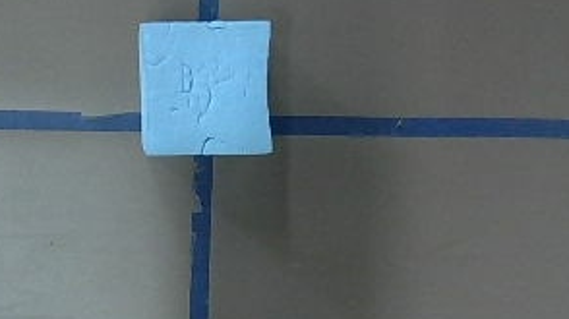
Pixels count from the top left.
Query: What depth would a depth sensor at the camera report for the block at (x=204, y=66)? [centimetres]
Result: ~39.4 cm
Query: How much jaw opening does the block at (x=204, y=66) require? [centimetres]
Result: ~5.4 cm
